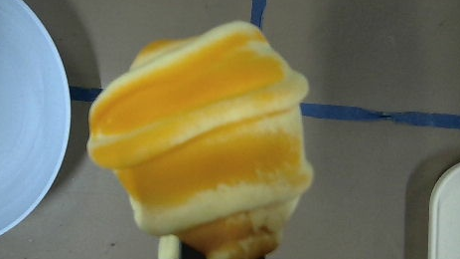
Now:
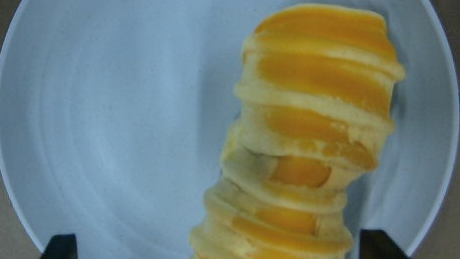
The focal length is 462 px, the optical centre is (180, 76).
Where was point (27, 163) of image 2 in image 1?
out of view
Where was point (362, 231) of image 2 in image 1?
on the gripper
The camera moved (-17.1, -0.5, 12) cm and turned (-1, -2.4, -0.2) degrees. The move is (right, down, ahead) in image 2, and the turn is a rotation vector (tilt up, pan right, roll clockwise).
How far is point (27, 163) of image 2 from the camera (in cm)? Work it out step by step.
In image 1: out of view, so can't triangulate
Depth by eye ≈ 21.8 cm
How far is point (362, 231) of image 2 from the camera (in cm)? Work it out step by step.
In image 1: it moves with the camera, so can't triangulate
Depth by eye ≈ 14.4 cm
